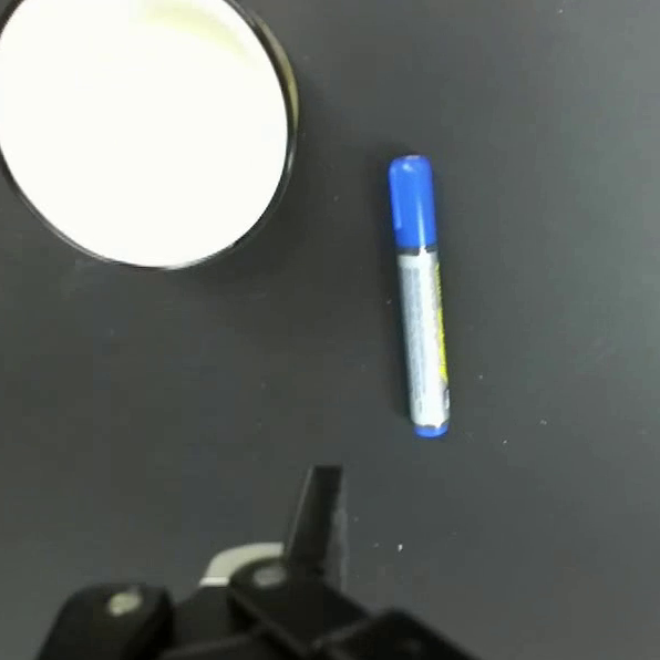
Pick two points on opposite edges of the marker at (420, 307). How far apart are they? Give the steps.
True span: about 12.7 cm
Edge pixels: (408, 156), (431, 437)
Span in the image = sqrt((431 - 408)^2 + (437 - 156)^2) = 282 px
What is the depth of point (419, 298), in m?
0.349
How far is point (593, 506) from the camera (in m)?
0.428
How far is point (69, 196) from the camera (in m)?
0.260
